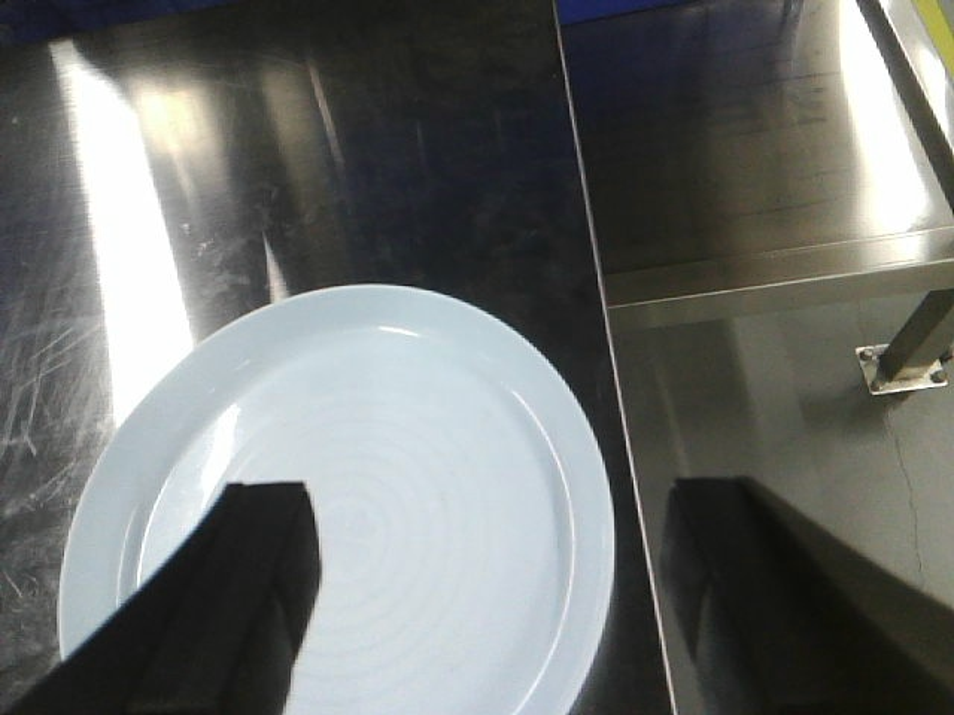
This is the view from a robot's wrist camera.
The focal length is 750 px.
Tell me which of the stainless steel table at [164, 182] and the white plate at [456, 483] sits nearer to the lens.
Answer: the white plate
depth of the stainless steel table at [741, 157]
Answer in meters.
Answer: 0.833 m
